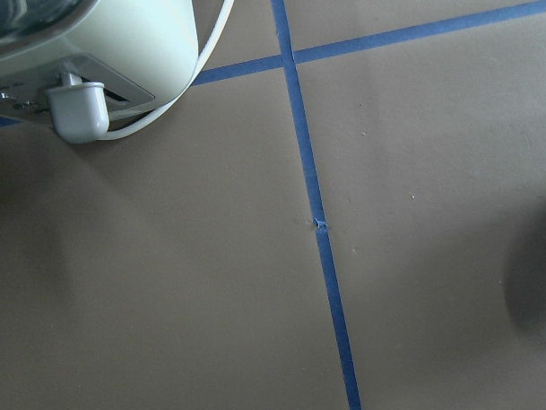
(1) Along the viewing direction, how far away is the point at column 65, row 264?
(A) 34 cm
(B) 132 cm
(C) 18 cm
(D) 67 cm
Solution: A
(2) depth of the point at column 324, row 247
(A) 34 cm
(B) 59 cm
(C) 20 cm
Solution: A
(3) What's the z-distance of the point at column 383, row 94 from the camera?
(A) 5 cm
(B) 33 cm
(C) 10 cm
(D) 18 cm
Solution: B
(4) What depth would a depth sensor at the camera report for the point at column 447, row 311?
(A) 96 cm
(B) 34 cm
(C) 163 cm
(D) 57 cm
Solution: B
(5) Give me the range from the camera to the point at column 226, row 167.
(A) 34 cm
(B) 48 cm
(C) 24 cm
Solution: A
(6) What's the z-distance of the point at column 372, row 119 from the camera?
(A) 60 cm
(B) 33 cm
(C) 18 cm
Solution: B
